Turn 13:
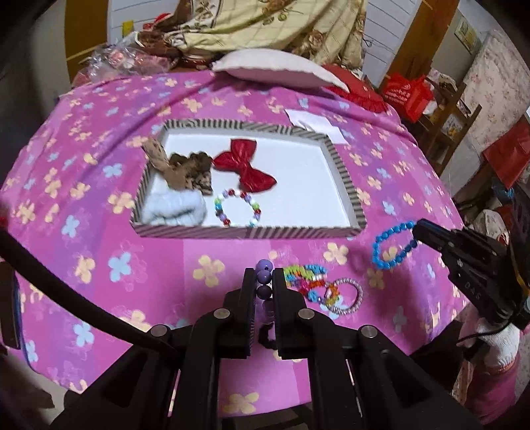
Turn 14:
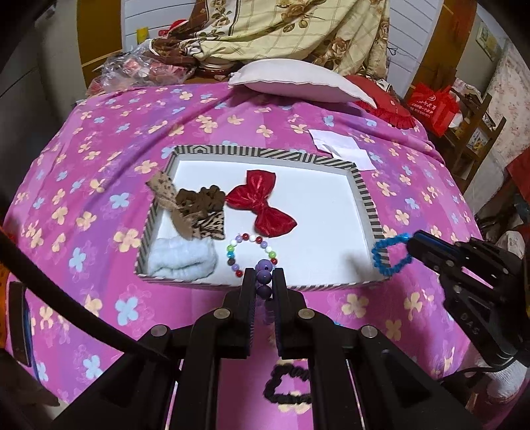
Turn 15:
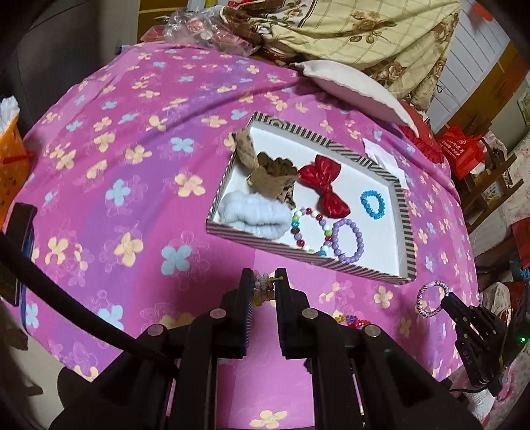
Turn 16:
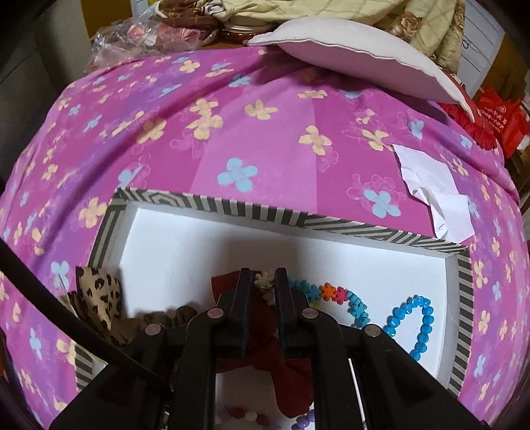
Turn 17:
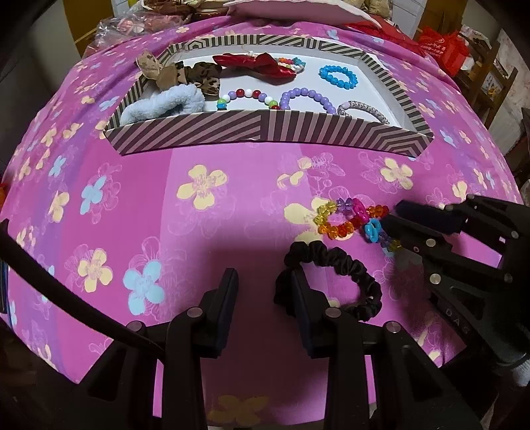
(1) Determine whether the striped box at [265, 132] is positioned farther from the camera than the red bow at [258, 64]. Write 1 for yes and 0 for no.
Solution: 0
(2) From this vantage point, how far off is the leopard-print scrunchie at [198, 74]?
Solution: roughly 184 mm
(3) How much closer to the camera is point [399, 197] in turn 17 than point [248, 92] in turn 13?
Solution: 339 mm
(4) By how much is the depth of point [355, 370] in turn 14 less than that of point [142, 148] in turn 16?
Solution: 141 mm
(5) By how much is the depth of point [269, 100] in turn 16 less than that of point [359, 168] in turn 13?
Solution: 191 mm
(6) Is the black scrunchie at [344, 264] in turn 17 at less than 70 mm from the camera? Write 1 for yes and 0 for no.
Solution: 0
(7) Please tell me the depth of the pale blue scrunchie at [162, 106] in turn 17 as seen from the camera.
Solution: roughly 140 mm
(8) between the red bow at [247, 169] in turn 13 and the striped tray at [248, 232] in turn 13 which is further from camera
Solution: the red bow
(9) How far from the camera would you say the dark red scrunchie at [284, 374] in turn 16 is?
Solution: roughly 99 mm
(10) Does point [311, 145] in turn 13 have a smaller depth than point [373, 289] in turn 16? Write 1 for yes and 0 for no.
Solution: 0
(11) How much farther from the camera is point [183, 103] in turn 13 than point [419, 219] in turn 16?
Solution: 243 mm
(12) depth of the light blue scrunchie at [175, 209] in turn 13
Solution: roughly 230 mm
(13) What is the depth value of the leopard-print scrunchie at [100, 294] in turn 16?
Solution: roughly 102 mm
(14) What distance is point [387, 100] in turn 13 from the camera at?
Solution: roughly 1009 mm
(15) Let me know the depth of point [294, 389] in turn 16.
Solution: roughly 96 mm
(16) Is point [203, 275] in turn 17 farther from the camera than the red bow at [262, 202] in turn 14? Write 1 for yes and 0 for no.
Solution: 0
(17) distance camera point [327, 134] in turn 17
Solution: roughly 160 mm
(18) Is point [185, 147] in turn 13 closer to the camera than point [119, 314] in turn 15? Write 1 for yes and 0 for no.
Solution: 0
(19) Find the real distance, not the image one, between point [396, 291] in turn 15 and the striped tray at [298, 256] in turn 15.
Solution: roughly 203 mm
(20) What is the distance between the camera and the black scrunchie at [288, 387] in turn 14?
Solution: roughly 182 mm
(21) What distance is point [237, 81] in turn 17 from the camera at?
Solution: roughly 209 mm
